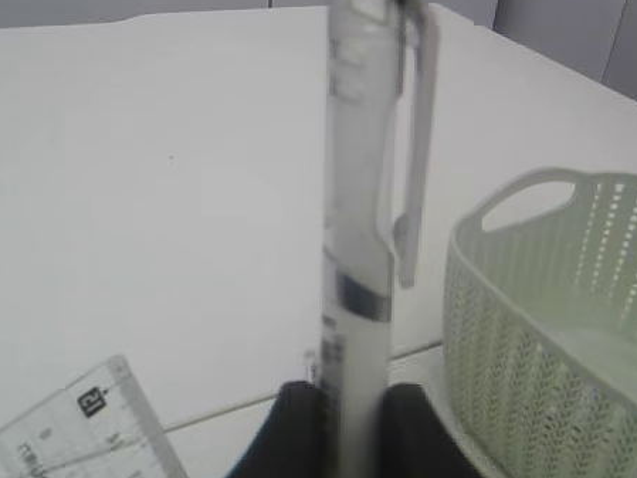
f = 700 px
Q1. Is point column 474, row 182 more distant from the camera than 800 mm?
A1. no

Q2. Range to point column 192, row 399? Report lengths in millimeters. No need to be exact.
A2. 325 mm

Q3. What is the true 3D distance from point column 460, row 21 to point column 129, row 267? Report lengths in millimeters. No need to be exact.
A3. 639 mm

